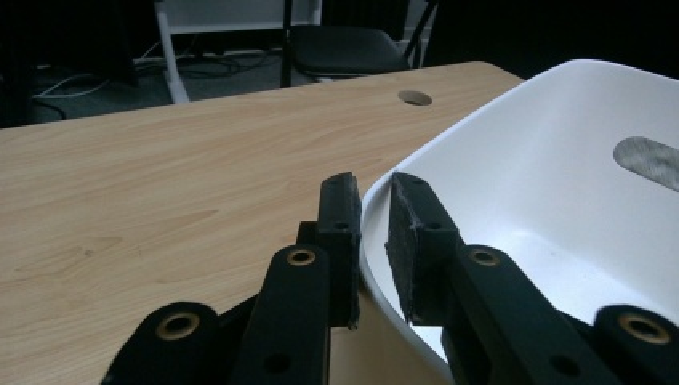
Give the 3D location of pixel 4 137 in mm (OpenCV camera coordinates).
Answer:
(-326, -54, 336)

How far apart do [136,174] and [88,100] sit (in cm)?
159.1

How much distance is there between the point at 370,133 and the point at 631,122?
24.0 cm

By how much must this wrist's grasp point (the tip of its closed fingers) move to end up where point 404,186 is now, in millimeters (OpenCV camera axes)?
(9, -9, -14)

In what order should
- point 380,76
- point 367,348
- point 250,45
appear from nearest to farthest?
point 367,348, point 380,76, point 250,45

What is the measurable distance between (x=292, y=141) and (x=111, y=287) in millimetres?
217

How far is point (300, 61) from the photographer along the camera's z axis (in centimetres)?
102.6

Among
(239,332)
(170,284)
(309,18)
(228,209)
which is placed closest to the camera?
(239,332)

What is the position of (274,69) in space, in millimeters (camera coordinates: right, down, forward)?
(-373, -708, 1995)

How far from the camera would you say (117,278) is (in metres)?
0.233

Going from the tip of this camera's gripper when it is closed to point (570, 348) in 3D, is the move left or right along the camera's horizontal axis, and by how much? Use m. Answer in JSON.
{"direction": "right", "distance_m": 0.023}

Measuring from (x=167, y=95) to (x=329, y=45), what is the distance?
0.937 m

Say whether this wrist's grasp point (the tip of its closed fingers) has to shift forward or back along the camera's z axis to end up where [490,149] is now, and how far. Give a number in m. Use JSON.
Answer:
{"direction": "forward", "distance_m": 0.110}

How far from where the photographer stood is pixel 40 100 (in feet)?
4.916

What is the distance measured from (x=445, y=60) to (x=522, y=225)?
4.224ft

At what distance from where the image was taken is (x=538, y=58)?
3.603 ft

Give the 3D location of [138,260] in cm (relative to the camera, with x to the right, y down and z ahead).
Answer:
(-14.3, 4.8, 24.6)

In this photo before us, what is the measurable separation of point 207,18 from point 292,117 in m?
1.560

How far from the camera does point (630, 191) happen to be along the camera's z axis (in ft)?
0.825

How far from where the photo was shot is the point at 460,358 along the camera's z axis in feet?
0.221

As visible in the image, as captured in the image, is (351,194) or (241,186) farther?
(241,186)

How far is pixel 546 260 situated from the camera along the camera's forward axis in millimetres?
269

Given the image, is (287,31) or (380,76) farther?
(287,31)

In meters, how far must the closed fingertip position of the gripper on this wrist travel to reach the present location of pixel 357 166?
0.249

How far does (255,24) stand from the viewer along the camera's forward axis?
179.4cm

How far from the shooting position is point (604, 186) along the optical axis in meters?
0.260

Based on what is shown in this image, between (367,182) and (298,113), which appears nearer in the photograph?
(367,182)
